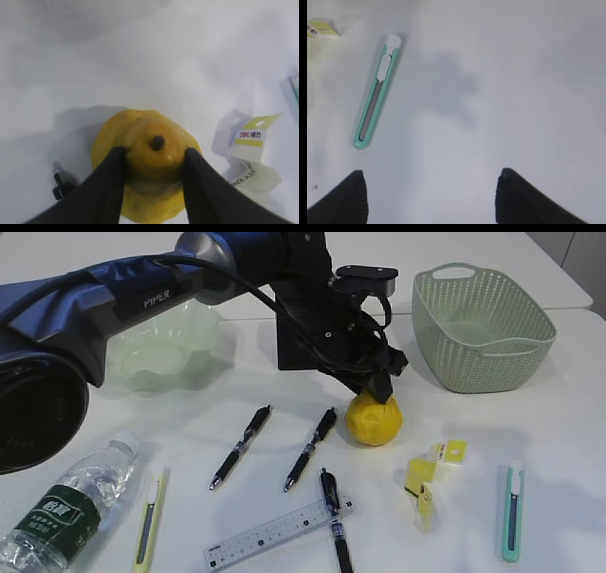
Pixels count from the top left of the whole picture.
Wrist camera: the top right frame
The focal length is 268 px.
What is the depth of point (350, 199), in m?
0.10
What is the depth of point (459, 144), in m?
0.29
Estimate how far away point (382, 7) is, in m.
0.29
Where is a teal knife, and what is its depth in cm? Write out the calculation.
Pixel: (375, 96)
Opposite edges: (359, 149), (396, 35)
Size in the image = sqrt((396 - 359)**2 + (149 - 35)**2) = 120 px
Actual size ~ 12.6 cm
Depth = focal length * actual size / size in the image = 268 * 12.6 / 120 = 28.1 cm
